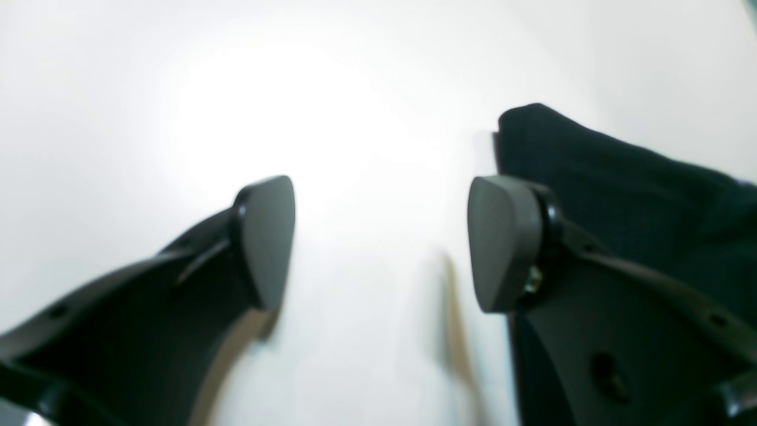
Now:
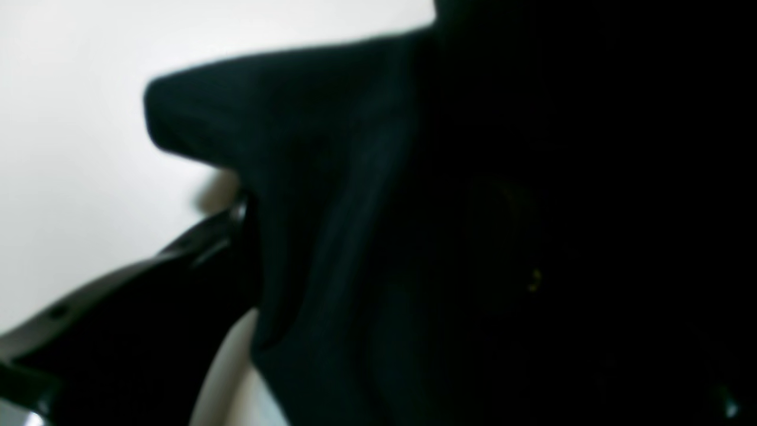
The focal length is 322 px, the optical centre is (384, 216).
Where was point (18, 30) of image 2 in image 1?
[114, 118]
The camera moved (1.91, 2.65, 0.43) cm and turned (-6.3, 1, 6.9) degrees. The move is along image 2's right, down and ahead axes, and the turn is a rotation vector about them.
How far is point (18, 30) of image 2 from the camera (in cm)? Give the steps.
Match in image 1: (114, 118)
Lens distortion: too large to triangulate
Depth ≈ 10.1 cm
